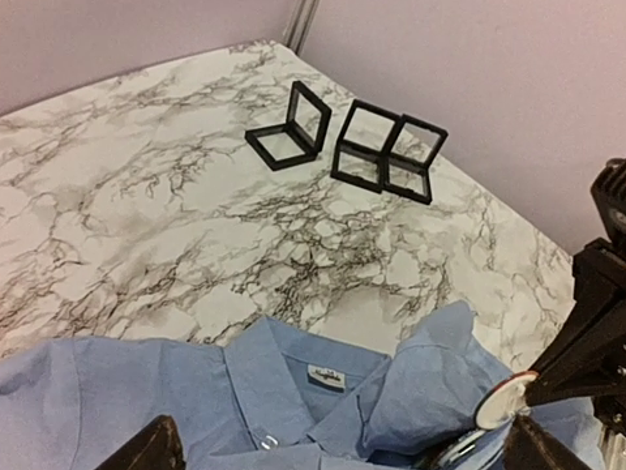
Question: Using the camera on my hand, how far up or down is the garment @ x=86, y=434 from where I point? Roughly is fine.
Answer: That's 0.14m down, gripper frame.

Question: Compute the distance from the fingertips to the brooch @ x=502, y=406. Roughly is fine.
Answer: I'd put it at 0.15m.

Question: What forward distance along the tool axis separates the fingertips from the garment @ x=86, y=434? Roughly is fine.
Answer: 0.09m along the approach axis.

Question: The garment @ x=86, y=434 is on the left or the right of the end effector?
Answer: Hmm, left.

